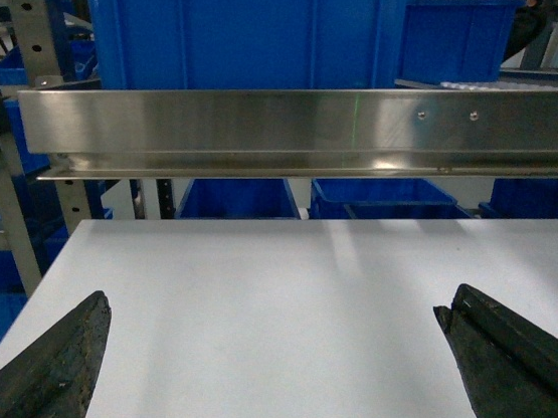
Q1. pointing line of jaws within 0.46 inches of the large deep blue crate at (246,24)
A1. no

